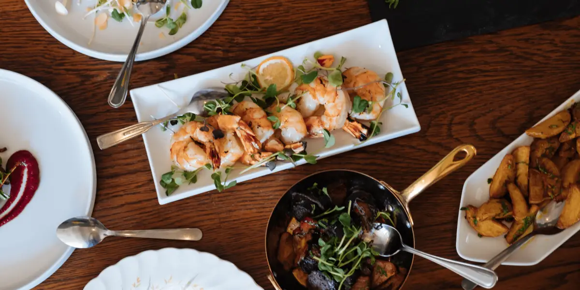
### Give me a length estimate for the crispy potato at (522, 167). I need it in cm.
5.8 centimetres.

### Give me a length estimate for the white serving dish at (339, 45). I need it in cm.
31.3 centimetres.

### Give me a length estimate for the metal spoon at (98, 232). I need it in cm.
16.8 centimetres.

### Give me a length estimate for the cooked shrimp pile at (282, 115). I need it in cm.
25.4 centimetres.

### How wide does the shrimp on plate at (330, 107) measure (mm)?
56 millimetres.

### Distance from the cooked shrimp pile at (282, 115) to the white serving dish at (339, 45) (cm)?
11.5 centimetres.

